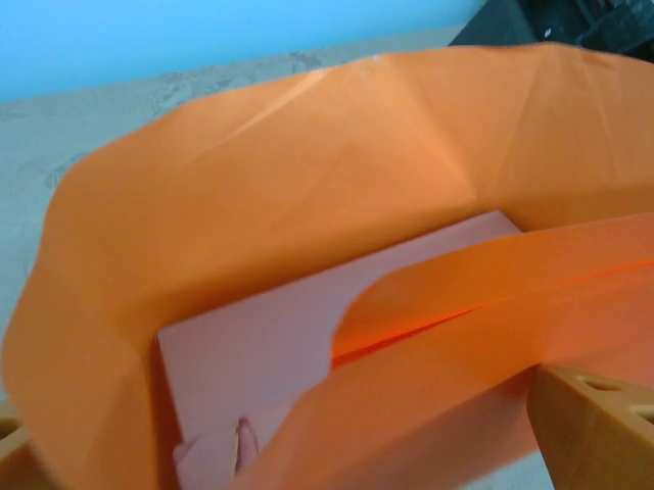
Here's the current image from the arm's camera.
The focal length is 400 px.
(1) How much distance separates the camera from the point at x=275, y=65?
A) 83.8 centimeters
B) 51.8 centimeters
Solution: B
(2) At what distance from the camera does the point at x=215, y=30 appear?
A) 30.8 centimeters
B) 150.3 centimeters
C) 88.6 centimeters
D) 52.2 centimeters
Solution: D
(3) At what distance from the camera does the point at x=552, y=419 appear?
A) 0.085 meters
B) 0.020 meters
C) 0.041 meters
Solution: A
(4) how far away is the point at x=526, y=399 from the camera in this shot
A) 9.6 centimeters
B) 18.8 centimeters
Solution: A
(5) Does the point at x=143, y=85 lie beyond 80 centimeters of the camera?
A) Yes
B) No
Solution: B
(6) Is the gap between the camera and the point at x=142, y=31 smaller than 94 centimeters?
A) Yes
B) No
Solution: A
